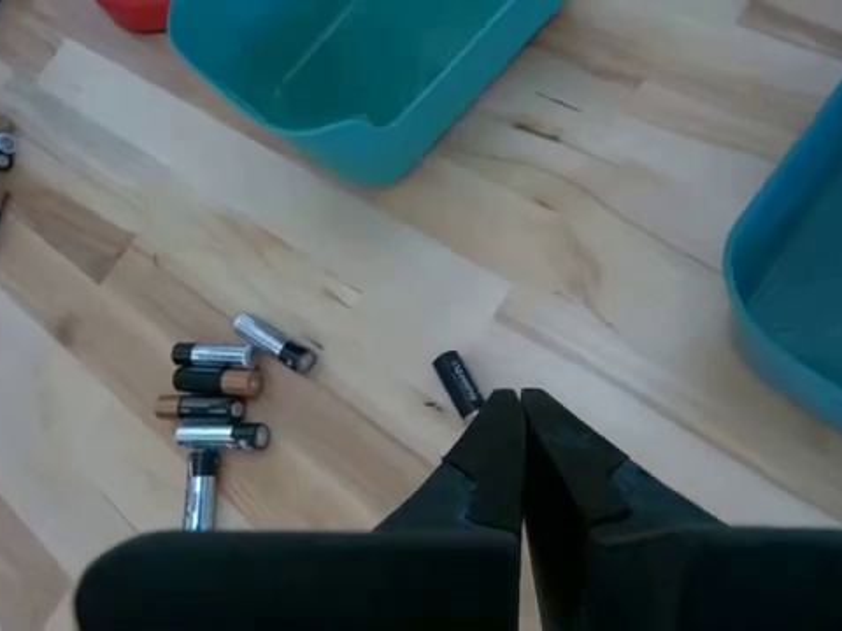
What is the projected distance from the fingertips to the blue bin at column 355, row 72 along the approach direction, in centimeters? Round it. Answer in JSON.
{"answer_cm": 28}
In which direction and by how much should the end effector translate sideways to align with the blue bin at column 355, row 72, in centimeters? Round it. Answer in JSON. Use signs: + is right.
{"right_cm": -8}
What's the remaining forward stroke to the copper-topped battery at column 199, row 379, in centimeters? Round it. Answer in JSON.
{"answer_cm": 18}
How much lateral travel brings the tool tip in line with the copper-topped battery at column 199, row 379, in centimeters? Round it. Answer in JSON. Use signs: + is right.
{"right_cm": -15}
